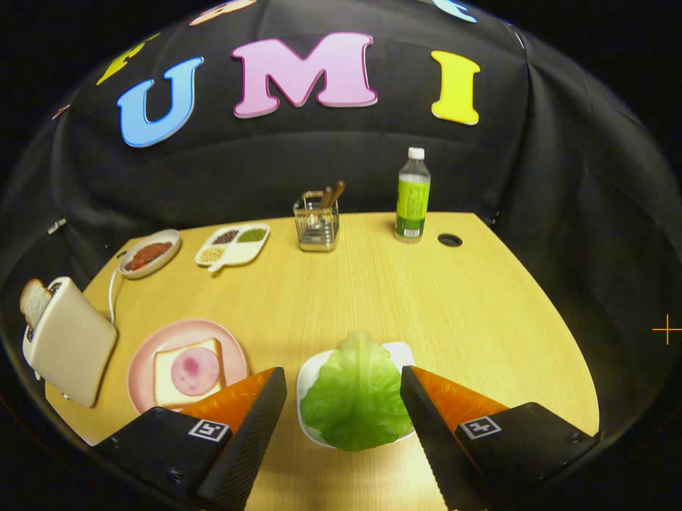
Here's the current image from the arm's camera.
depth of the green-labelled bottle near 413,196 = 41 cm.
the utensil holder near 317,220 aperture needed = 8 cm.
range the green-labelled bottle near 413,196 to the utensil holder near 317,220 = 19 cm.
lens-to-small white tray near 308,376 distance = 26 cm.
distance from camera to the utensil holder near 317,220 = 44 cm.
